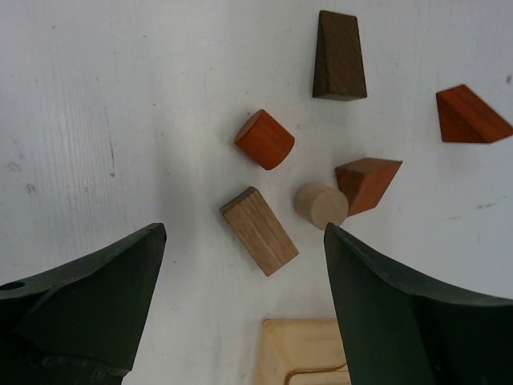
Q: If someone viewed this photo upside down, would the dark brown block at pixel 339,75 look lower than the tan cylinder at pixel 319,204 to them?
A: Yes
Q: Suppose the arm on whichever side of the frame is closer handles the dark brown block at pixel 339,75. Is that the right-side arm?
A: Yes
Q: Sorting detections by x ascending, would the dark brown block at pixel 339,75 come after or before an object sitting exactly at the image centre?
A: After
